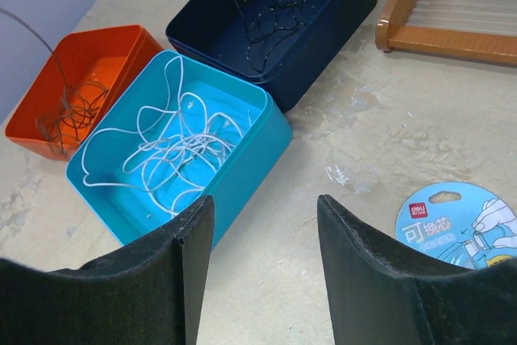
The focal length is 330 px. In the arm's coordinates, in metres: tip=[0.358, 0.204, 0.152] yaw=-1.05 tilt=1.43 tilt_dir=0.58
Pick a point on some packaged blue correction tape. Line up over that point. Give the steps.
Packaged blue correction tape: pixel (463, 230)
Where the gripper would land: (336, 267)
Gap right in the picture ≈ 0.095 m
Gap up in the picture ≈ 0.016 m
Picture right, in the arm's axes = (cos(yaw), sin(yaw)) = (cos(-1.05), sin(-1.05)) = (0.498, -0.867)
Picture up, in the arm's axes = (-sin(yaw), cos(yaw)) = (0.867, 0.498)
Move = gap right × picture right + gap up × picture up = 0.095 × (0.498, -0.867) + 0.016 × (0.867, 0.498) = (0.061, -0.074) m
Target = tip + move = (0.358, 0.204) + (0.061, -0.074) = (0.419, 0.130) m
Length of the move = √(0.061² + (-0.074)²) = 0.096 m
Lined up before the move (within 0.02 m)? 0.096 ≥ 0.02, so no
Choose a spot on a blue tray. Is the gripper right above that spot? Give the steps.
Blue tray: pixel (204, 31)
Where the gripper would land: (336, 267)
Gap right in the picture ≈ -0.133 m
Gap up in the picture ≈ 0.309 m
Picture right, in the arm's axes = (cos(yaw), sin(yaw)) = (cos(-1.05), sin(-1.05)) = (0.498, -0.867)
Picture up, in the arm's axes = (-sin(yaw), cos(yaw)) = (0.867, 0.498)
Move = gap right × picture right + gap up × picture up = -0.133 × (0.498, -0.867) + 0.309 × (0.867, 0.498) = (0.202, 0.269) m
Target = tip + move = (0.358, 0.204) + (0.202, 0.269) = (0.560, 0.473) m
Length of the move = √(0.202² + 0.269²) = 0.336 m
Lined up (within 0.02 m)? 0.336 ≥ 0.02, so no
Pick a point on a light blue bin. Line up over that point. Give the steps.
Light blue bin: pixel (121, 205)
Where the gripper would land: (336, 267)
Gap right in the picture ≈ -0.238 m
Gap up in the picture ≈ 0.091 m
Picture right, in the arm's axes = (cos(yaw), sin(yaw)) = (cos(-1.05), sin(-1.05)) = (0.498, -0.867)
Picture up, in the arm's axes = (-sin(yaw), cos(yaw)) = (0.867, 0.498)
Move = gap right × picture right + gap up × picture up = -0.238 × (0.498, -0.867) + 0.091 × (0.867, 0.498) = (-0.040, 0.252) m
Target = tip + move = (0.358, 0.204) + (-0.040, 0.252) = (0.318, 0.456) m
Length of the move = √((-0.040)² + 0.252²) = 0.255 m
Lined up before the move (within 0.02 m)? 0.255 ≥ 0.02, so no
